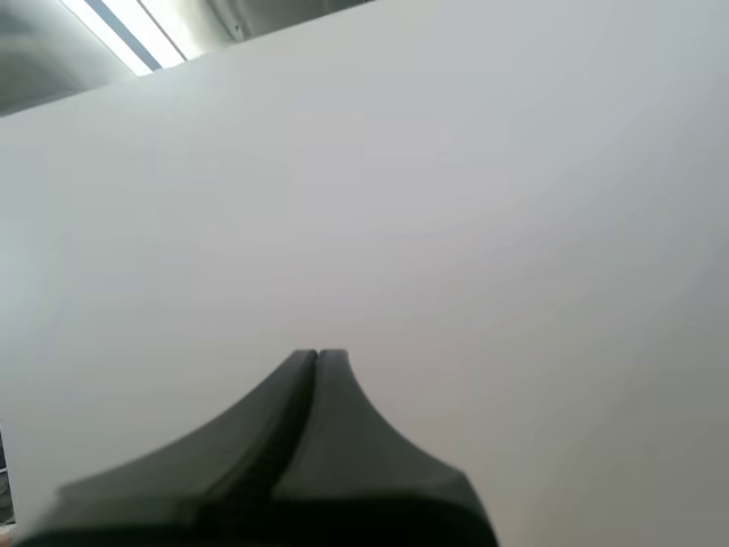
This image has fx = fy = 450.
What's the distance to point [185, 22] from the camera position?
196.9 centimetres
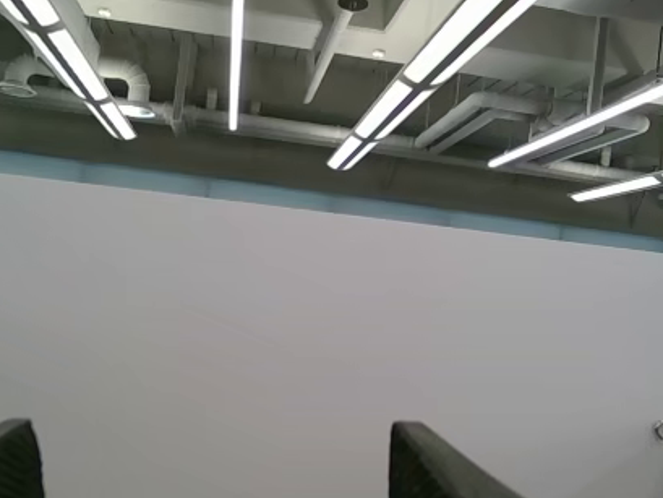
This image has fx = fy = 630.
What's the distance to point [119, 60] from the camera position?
450.3 centimetres
